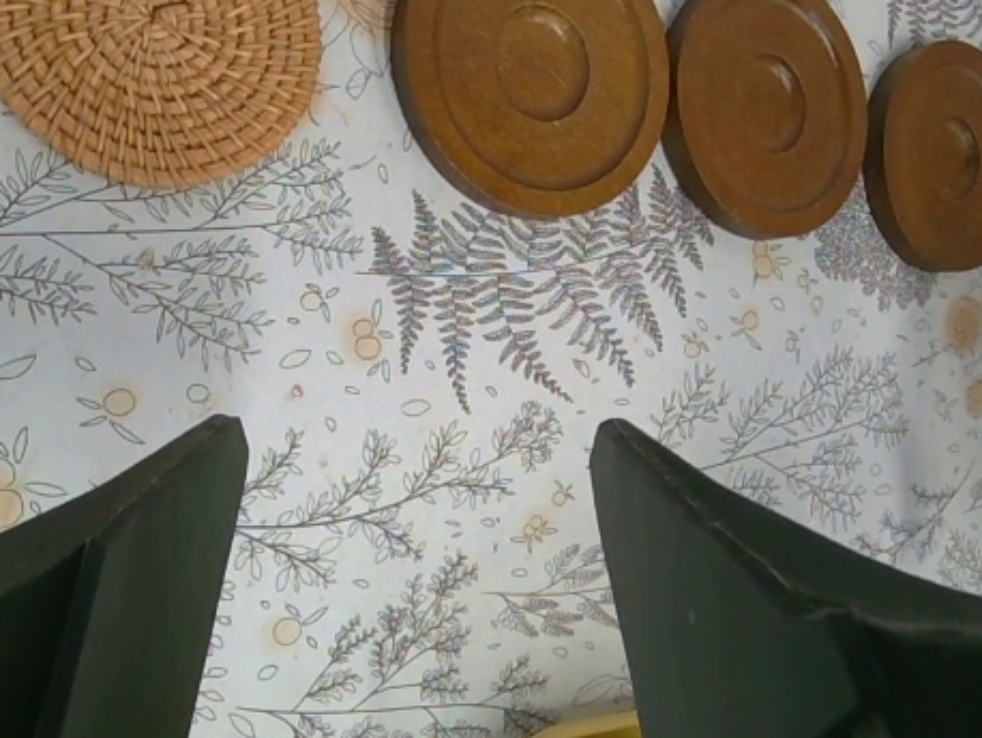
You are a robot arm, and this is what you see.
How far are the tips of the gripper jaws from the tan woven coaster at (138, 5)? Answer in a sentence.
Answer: The straight-line distance between the gripper tips and the tan woven coaster at (138, 5) is 16.1 cm.
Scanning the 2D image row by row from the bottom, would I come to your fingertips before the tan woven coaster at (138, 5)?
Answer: Yes.
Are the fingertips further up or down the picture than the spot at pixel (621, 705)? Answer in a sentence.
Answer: In the picture, the fingertips appear further up.
